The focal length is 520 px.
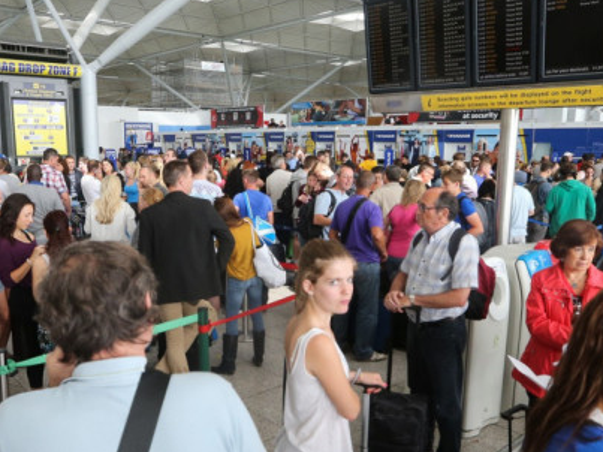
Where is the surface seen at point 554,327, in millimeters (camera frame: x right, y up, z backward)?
(1180, -471, -2619)

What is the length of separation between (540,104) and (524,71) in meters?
0.29

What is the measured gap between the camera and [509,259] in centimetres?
381

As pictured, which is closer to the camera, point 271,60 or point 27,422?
point 27,422

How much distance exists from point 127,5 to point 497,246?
19.9 m

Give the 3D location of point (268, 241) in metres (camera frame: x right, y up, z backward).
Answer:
(-0.32, -0.14, -4.85)

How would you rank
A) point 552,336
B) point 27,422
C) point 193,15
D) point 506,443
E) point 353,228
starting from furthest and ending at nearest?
point 193,15 > point 353,228 > point 506,443 > point 552,336 > point 27,422

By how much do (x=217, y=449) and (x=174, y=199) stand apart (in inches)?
110

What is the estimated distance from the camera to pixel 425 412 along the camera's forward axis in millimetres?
3000

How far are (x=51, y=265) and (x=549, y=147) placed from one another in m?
18.1

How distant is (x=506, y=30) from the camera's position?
4199 mm

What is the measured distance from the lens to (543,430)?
1.49 meters

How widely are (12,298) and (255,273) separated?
192 centimetres

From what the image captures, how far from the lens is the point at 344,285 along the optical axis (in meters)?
2.16

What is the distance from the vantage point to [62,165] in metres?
8.48

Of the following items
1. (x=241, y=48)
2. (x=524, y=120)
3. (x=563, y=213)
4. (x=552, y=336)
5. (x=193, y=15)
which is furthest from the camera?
(x=241, y=48)

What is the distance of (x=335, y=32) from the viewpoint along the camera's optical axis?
2567cm

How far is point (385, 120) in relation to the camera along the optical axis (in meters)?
20.7

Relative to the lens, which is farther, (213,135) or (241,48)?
(241,48)

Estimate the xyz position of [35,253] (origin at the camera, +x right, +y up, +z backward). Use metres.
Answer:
(-1.68, -0.18, -3.11)

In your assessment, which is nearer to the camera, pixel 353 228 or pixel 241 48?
pixel 353 228

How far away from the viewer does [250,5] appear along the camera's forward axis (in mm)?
20640

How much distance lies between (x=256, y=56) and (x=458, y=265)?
3118 cm
